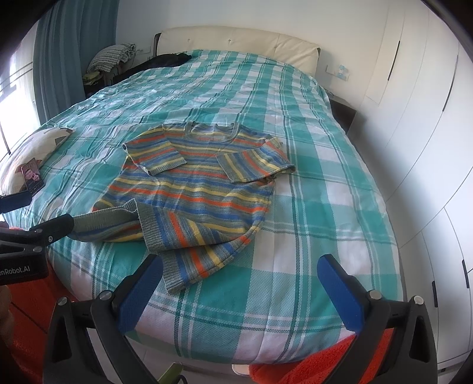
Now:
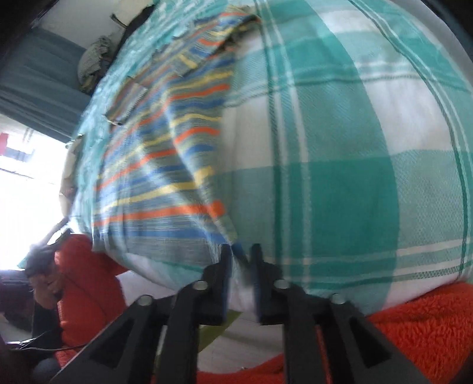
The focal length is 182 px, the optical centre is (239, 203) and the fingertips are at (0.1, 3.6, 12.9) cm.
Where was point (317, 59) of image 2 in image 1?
[320, 221]
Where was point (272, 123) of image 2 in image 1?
[296, 253]
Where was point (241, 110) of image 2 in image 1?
[278, 236]
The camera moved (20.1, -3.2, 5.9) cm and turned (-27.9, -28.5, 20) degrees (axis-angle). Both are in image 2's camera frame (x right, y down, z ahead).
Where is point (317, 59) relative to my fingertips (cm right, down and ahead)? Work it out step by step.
Match in image 1: (320, 221)
Lens distortion: large, but it mostly cancels out here
Without the rotation = (320, 221) rotated by (27.9, 28.5, -20) degrees = (487, 34)
Disparity in x = 487 - 317 = 170 px
Pixels from centre = 487 - 239 = 248 px
Depth = (focal length * move right - pixels from centre * move ahead) / disparity = (182 * 20.1 - 248 * 5.9) / 170 = (3658.2 - 1463.2) / 170 = 2195 / 170 = 12.9 cm
Right of the camera ~ 8.0 cm
Down from the camera ~ -14.7 cm
From the fingertips = (right, down, depth) - fingertips = (8.0, -14.7, 12.9) - (0.1, 3.6, 12.9) = (7.9, -18.3, 0.0) cm
Would closing now pinch that exact spot? no
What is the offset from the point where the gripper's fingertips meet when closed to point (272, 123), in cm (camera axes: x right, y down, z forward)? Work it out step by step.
Match in image 1: (296, 253)
Lens distortion: small
Without the rotation = (296, 253) rotated by (27.9, 28.5, -20) degrees = (432, 111)
Disparity in x = 432 - 272 = 160 px
Pixels from centre = 432 - 239 = 193 px
Depth = (focal length * move right - pixels from centre * move ahead) / disparity = (182 * 20.1 - 193 * 5.9) / 160 = (3658.2 - 1138.7) / 160 = 2519.5 / 160 = 15.7 cm
Right of the camera ~ 3.1 cm
Down from the camera ~ -7.6 cm
From the fingertips = (right, down, depth) - fingertips = (3.1, -7.6, 15.7) - (0.1, 3.6, 12.9) = (3.0, -11.2, 2.8) cm
Would closing now pinch that exact spot? no
